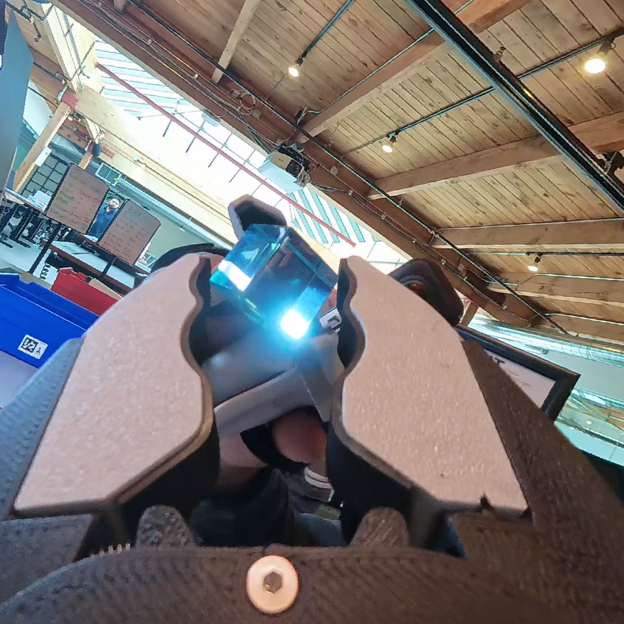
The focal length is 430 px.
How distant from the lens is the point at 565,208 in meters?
4.35

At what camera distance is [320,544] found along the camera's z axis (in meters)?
0.37

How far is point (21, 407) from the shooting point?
0.07 metres

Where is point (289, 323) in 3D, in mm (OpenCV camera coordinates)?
(-7, 3, 125)

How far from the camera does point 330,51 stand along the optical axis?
12.597 ft

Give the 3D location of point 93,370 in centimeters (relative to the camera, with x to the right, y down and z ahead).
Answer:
(-4.3, 1.1, 8.1)

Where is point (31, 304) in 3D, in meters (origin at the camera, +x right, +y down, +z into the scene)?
(-0.498, -0.015, 0.718)

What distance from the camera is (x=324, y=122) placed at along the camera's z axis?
4429 millimetres

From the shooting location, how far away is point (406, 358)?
9.1 cm

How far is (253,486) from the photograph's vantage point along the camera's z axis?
27.0 cm

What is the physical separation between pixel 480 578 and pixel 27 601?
0.171 feet

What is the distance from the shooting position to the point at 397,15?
3.13m

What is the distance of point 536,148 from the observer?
3.52 meters
